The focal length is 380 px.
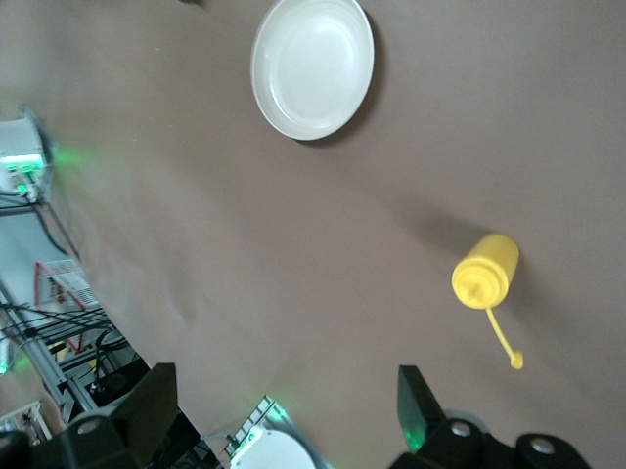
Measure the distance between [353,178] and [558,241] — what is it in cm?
26.2

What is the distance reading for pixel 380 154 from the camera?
1.670 feet

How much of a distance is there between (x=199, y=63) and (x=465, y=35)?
0.444 meters

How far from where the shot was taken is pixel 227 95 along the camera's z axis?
2.078ft

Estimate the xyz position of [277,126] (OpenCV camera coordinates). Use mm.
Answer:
(-57, -163, 562)

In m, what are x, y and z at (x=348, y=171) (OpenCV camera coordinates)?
(0.047, -0.092, 0.538)

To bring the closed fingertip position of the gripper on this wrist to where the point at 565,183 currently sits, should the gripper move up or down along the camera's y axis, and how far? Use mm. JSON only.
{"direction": "up", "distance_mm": 117}

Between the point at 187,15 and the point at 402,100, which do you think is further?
the point at 187,15

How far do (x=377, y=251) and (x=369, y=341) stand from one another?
141 millimetres

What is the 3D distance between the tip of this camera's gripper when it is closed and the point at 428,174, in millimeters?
377

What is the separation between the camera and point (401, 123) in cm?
48.6

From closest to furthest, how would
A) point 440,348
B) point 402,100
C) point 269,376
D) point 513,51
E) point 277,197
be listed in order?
point 513,51, point 402,100, point 440,348, point 277,197, point 269,376

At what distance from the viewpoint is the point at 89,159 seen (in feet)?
2.951

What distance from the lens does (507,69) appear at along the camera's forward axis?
412 mm

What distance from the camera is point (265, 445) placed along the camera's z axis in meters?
0.680

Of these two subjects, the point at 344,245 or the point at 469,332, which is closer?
the point at 469,332

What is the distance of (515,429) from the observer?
1.562ft

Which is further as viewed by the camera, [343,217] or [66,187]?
[66,187]

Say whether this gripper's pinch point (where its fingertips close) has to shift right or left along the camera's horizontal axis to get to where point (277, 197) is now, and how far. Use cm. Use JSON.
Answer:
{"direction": "left", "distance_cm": 5.1}

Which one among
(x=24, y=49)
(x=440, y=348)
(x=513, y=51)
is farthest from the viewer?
(x=24, y=49)

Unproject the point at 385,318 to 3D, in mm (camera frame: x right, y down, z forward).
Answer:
(102, 119, 549)

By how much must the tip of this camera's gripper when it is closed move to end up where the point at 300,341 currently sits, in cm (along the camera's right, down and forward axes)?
(-1.5, 12.0, 48.1)

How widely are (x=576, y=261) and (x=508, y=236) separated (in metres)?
0.072

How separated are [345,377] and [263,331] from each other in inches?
6.80

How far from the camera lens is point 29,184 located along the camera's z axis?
3.310 ft

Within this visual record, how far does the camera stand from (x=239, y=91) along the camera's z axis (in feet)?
2.029

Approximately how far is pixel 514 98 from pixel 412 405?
0.403m
